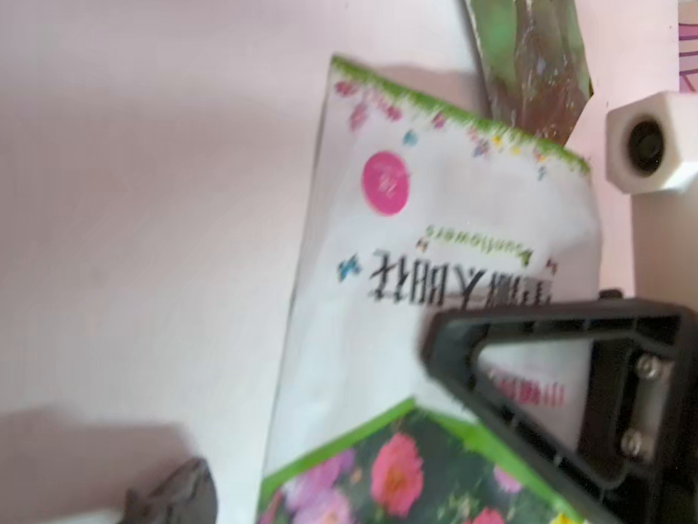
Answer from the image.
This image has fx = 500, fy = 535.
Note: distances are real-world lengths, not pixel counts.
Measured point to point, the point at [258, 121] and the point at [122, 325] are 45 mm apart.
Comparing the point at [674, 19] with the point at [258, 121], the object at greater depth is the point at [674, 19].
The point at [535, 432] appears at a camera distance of 144 mm.
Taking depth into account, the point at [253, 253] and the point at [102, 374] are 33 mm apart.
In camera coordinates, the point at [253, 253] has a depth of 114 mm.
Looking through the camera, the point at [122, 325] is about 97 mm away.
